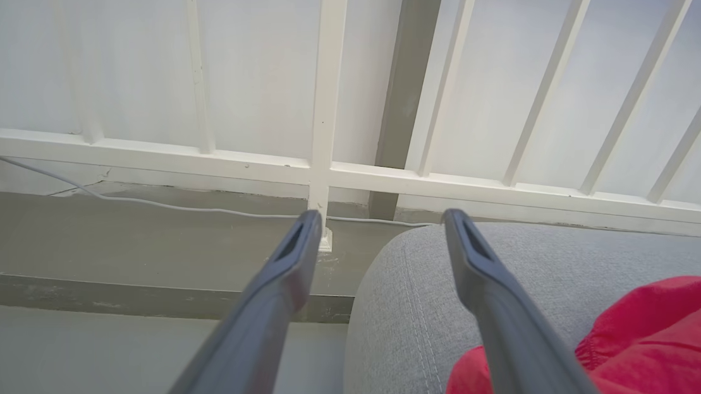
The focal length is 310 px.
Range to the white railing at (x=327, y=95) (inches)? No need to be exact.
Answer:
~20 in
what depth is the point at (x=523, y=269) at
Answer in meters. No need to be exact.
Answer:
~0.25 m
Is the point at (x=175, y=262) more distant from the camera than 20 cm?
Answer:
Yep
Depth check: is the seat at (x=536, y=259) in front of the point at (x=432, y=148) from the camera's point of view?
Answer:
Yep
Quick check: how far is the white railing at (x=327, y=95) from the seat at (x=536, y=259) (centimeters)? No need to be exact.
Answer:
~39 cm
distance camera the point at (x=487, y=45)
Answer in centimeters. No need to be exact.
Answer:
~70 cm
